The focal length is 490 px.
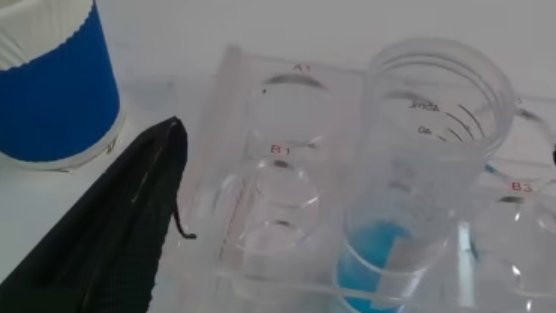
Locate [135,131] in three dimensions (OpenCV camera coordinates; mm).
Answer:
(-69, -12, 244)

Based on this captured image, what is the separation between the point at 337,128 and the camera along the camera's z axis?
0.239m

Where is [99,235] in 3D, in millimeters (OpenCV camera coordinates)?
(-30, 13, 85)

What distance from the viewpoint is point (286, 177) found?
0.222 meters

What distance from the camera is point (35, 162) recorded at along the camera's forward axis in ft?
0.737

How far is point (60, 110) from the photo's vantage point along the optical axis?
20.0 centimetres

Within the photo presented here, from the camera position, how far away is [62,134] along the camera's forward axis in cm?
21.2

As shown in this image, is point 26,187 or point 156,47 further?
point 156,47

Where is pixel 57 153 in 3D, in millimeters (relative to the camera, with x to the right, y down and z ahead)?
(-95, -1, 221)

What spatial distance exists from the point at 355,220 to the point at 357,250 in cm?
1.0

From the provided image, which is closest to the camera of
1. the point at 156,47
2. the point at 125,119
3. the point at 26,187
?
the point at 26,187

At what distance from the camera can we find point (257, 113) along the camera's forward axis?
24.9cm

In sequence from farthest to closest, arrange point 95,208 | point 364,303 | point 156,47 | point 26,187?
point 156,47, point 26,187, point 364,303, point 95,208

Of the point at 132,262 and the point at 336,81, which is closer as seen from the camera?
the point at 132,262

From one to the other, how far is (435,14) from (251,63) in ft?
0.390

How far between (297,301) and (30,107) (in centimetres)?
12.6

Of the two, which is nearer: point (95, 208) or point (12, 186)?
point (95, 208)

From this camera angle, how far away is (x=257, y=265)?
0.198 meters

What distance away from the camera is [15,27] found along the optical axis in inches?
6.40

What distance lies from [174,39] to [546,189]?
0.693ft

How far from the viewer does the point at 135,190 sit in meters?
0.093

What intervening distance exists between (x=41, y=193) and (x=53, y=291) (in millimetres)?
166

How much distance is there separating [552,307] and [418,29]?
173 mm
